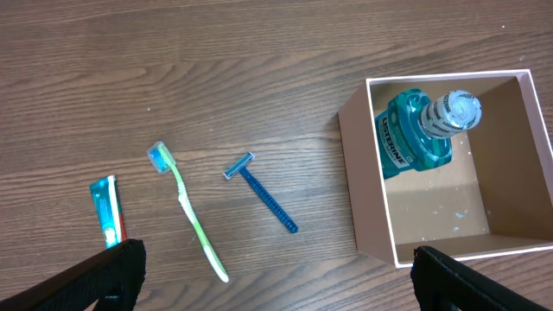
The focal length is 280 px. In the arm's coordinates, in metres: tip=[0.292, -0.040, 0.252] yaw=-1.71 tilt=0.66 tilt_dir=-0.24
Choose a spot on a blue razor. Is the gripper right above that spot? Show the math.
Blue razor: pixel (238, 168)
Spot straight below the gripper: (259, 224)
Offset right in the picture ≈ -0.028 m
Offset up in the picture ≈ 0.069 m
Picture right, in the arm's axes = (cos(yaw), sin(yaw)) = (cos(-1.71), sin(-1.71)) = (-0.139, -0.990)
Picture up, in the arm's axes = (-sin(yaw), cos(yaw)) = (0.990, -0.139)
Move = offset right * picture right + offset up * picture up = -0.028 * (-0.139, -0.990) + 0.069 * (0.990, -0.139) = (0.072, 0.018) m
Goal = tip + move = (0.292, -0.040) + (0.072, 0.018) = (0.364, -0.022) m
Length of the move = sqrt(0.072^2 + 0.018^2) = 0.074 m
Lined up (within 0.02 m)? 0.074 >= 0.02, so no
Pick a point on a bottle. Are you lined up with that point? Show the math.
Bottle: pixel (417, 124)
Spot straight below the gripper: (259, 224)
Offset right in the picture ≈ 0.133 m
Offset up in the picture ≈ 0.091 m
Picture right, in the arm's axes = (cos(yaw), sin(yaw)) = (cos(-1.71), sin(-1.71)) = (-0.139, -0.990)
Picture up, in the arm's axes = (-sin(yaw), cos(yaw)) = (0.990, -0.139)
Move = offset right * picture right + offset up * picture up = 0.133 * (-0.139, -0.990) + 0.091 * (0.990, -0.139) = (0.072, -0.144) m
Goal = tip + move = (0.292, -0.040) + (0.072, -0.144) = (0.364, -0.184) m
Length of the move = sqrt(0.072^2 + (-0.144)^2) = 0.161 m
Lined up (within 0.02 m)? 0.161 >= 0.02, so no
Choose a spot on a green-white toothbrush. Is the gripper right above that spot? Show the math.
Green-white toothbrush: pixel (164, 163)
Spot straight below the gripper: (259, 224)
Offset right in the picture ≈ -0.119 m
Offset up in the picture ≈ 0.073 m
Picture right, in the arm's axes = (cos(yaw), sin(yaw)) = (cos(-1.71), sin(-1.71)) = (-0.139, -0.990)
Picture up, in the arm's axes = (-sin(yaw), cos(yaw)) = (0.990, -0.139)
Move = offset right * picture right + offset up * picture up = -0.119 * (-0.139, -0.990) + 0.073 * (0.990, -0.139) = (0.089, 0.108) m
Goal = tip + move = (0.292, -0.040) + (0.089, 0.108) = (0.381, 0.068) m
Length of the move = sqrt(0.089^2 + 0.108^2) = 0.140 m
Lined up (within 0.02 m)? 0.140 >= 0.02, so no
